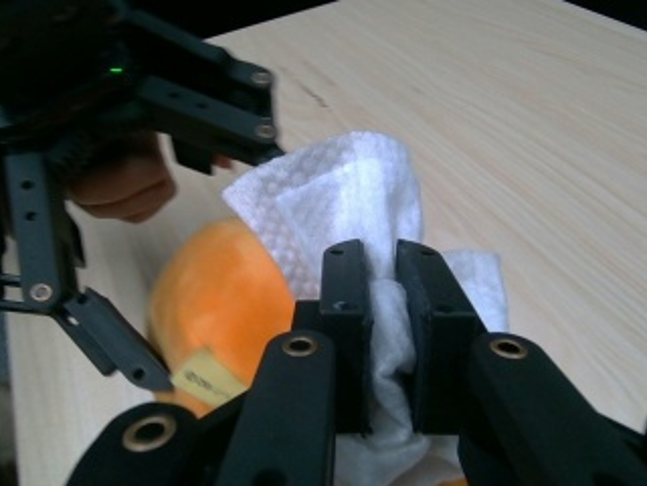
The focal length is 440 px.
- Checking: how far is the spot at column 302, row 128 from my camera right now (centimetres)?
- 35.9 cm.
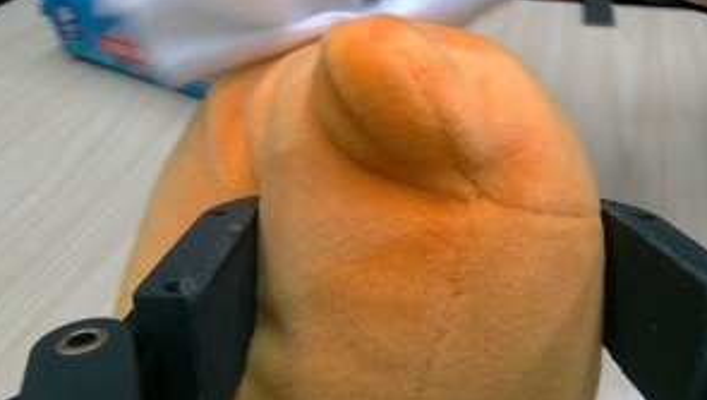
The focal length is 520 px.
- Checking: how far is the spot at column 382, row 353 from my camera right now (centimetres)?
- 7.5 cm.
